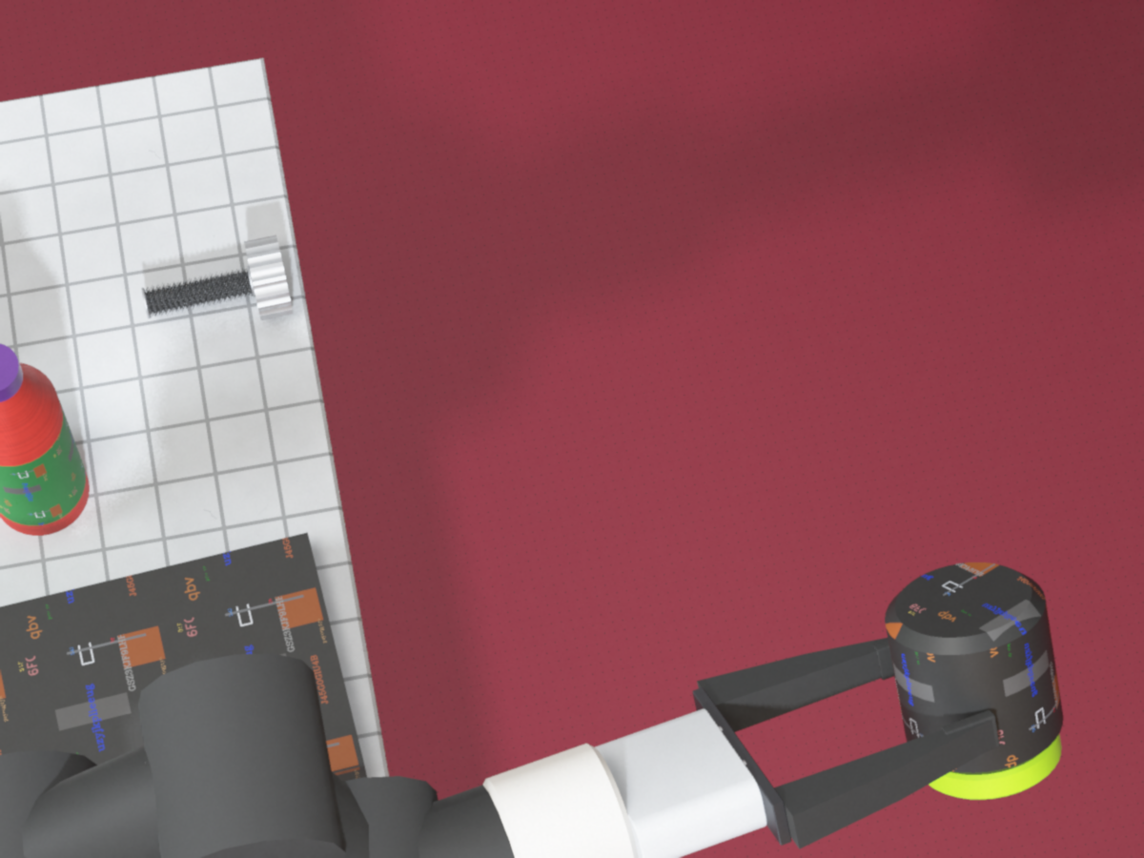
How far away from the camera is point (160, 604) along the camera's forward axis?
5.714 ft

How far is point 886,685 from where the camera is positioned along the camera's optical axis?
8.310 ft

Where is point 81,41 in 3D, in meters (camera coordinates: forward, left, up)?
(2.800, 0.447, 0.353)

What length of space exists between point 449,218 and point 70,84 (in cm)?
37.3

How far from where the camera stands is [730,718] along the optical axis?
60.73 inches

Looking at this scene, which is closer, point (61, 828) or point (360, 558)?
point (61, 828)

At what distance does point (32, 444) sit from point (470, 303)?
1.031m

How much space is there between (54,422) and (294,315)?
0.205 meters

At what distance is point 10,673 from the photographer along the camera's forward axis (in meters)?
1.725

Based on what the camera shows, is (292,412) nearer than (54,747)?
No

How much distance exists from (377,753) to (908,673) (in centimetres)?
36.1

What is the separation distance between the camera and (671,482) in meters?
2.611

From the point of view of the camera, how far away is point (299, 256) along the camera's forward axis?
8.874 ft

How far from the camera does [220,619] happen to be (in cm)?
173.8

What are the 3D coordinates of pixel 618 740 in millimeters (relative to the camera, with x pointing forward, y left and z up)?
(1520, -23, -154)

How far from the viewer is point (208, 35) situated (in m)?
2.801

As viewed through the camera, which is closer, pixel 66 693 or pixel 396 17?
pixel 66 693
